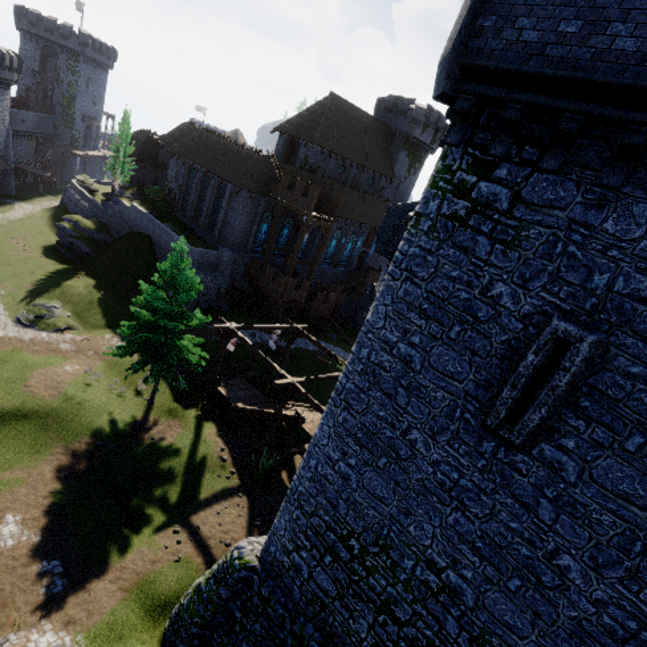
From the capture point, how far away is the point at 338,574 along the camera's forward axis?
36.0 ft

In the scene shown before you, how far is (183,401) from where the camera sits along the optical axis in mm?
28387

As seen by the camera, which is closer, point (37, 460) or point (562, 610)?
point (562, 610)

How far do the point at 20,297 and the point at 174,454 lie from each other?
74.5 feet

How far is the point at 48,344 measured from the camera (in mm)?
30023

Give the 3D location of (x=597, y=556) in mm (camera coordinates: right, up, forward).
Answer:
(4683, -4019, 7305)

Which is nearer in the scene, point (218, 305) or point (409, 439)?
point (409, 439)

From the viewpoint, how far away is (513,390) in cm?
806

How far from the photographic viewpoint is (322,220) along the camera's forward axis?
38630mm

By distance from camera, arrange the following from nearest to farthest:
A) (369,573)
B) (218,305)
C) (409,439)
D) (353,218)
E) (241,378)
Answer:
1. (409,439)
2. (369,573)
3. (241,378)
4. (218,305)
5. (353,218)

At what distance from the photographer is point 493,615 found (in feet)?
27.4

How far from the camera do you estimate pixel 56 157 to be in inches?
2666

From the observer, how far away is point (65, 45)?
225 ft

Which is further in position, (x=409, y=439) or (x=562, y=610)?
(x=409, y=439)

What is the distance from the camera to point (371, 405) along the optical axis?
34.1 ft

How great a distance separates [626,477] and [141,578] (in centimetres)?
1754

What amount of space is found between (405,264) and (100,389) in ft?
78.3

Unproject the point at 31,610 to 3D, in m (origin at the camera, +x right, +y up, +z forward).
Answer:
(-10.57, -10.36, 13.69)

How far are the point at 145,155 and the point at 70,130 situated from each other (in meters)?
28.5

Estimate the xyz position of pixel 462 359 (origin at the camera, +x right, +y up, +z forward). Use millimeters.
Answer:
(2828, -787, 8959)

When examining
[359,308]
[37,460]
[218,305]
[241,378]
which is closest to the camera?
[37,460]

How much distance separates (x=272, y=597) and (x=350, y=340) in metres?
43.7

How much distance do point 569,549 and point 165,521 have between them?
703 inches
